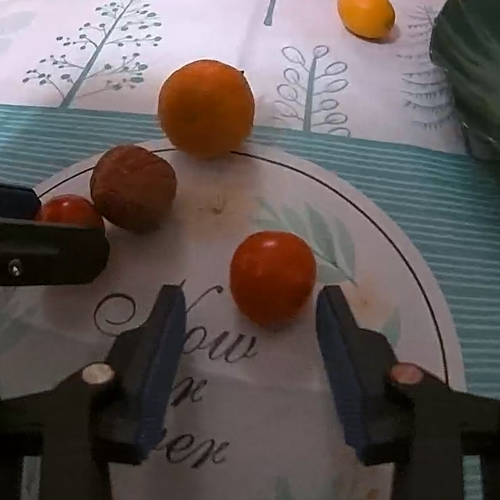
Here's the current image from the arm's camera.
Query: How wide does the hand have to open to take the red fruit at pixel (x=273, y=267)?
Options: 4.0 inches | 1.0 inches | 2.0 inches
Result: 1.0 inches
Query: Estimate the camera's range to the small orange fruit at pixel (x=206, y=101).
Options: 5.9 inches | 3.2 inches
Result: 5.9 inches
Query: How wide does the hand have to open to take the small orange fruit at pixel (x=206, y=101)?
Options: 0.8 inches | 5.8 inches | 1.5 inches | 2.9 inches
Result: 1.5 inches
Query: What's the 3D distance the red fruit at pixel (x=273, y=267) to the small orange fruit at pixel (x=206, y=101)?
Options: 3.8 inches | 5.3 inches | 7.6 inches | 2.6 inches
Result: 2.6 inches
